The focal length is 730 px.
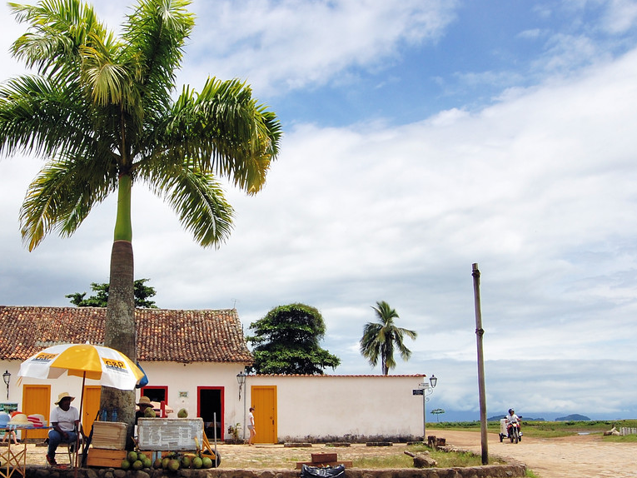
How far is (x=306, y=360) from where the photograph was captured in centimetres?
4368

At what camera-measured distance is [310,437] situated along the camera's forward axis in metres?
25.4

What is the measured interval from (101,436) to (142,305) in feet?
106

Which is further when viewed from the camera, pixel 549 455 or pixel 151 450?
pixel 549 455

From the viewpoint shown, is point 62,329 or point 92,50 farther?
point 62,329

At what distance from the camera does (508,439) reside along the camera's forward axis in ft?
98.5

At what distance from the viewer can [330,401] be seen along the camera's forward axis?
1013 inches

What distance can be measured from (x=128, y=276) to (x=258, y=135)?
12.0 feet

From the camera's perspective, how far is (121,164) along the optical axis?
559 inches

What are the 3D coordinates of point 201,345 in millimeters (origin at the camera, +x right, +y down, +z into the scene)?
(-4272, 3863, 26440)

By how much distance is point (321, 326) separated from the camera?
45734 millimetres

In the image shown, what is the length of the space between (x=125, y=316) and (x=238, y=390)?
490 inches

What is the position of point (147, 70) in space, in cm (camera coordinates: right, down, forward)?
(-324, -321, 1380)

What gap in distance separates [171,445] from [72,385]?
14.2 metres

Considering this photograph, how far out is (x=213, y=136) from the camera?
13873mm

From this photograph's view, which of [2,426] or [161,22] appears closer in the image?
[2,426]

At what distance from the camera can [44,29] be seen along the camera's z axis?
13.7 metres

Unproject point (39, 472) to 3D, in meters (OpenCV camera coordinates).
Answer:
(-4.52, 3.79, 11.79)

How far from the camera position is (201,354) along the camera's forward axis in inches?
1010

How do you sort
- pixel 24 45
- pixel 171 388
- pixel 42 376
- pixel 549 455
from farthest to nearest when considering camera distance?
pixel 171 388, pixel 549 455, pixel 24 45, pixel 42 376

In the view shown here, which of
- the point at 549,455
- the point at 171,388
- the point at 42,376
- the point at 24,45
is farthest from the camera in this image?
the point at 171,388

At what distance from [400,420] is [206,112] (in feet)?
52.1

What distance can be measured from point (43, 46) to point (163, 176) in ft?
10.6
